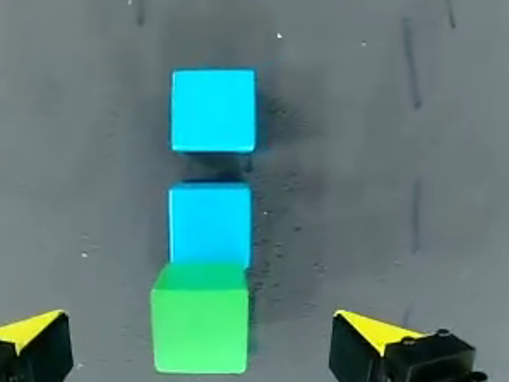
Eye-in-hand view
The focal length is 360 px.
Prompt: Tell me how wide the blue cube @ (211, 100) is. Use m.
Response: 0.030 metres wide.

